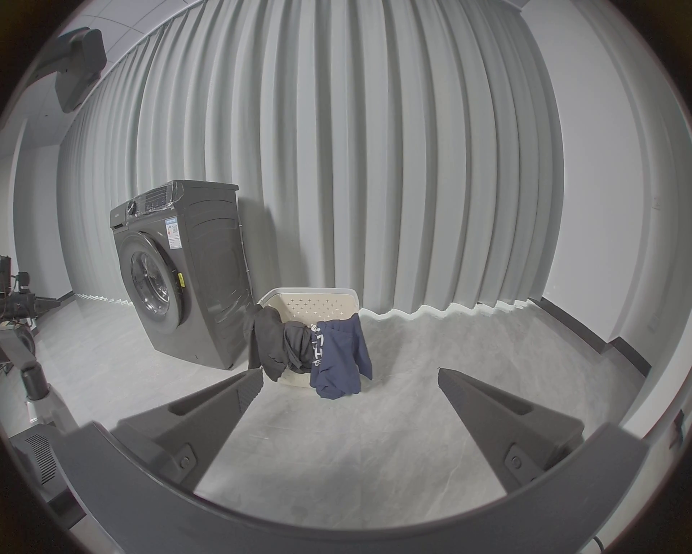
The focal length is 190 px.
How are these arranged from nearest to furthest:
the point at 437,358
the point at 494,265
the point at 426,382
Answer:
1. the point at 426,382
2. the point at 437,358
3. the point at 494,265

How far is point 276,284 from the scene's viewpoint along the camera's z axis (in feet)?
3.892

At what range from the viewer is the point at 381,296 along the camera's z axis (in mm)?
1150

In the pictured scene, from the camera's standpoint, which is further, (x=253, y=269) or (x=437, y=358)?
(x=253, y=269)

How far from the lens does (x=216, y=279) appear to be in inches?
27.96

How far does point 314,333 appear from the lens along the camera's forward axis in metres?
0.564

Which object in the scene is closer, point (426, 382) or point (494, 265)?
point (426, 382)

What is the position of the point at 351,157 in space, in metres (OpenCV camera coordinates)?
(0.025, -0.614, 0.872)

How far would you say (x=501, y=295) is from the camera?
1184 millimetres

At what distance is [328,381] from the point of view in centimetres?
56.6

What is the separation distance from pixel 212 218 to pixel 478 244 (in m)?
1.448

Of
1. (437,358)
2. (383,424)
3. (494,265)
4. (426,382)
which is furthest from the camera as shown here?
(494,265)

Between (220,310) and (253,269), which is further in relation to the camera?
(253,269)

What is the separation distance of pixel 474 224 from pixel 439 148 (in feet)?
1.665

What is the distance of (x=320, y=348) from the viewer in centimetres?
55.7

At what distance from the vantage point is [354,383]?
0.537m

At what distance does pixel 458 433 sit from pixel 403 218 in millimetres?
1050

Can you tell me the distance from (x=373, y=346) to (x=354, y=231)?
2.054ft

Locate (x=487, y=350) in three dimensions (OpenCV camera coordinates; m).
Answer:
(0.763, 0.396, 0.829)

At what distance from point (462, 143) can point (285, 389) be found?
151.5 centimetres

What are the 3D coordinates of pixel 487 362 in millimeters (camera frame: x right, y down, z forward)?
(704, 428, 749)

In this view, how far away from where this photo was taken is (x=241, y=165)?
34.58 inches

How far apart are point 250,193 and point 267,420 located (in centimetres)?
111.7
